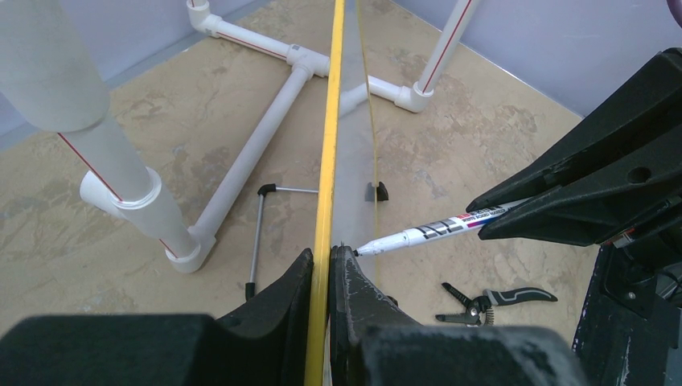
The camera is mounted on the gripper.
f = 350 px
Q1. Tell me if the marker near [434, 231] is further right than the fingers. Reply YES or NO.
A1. YES

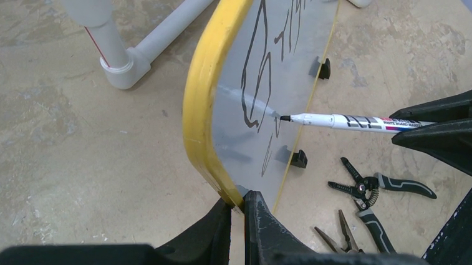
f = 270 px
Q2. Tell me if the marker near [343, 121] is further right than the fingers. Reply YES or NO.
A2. YES

